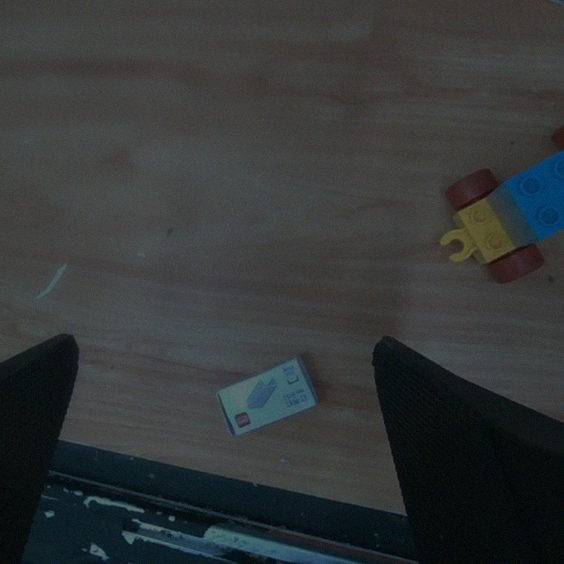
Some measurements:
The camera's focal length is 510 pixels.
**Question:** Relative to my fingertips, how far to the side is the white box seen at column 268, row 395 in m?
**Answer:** 0.021 m right.

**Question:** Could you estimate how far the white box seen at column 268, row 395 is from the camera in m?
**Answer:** 0.307 m.

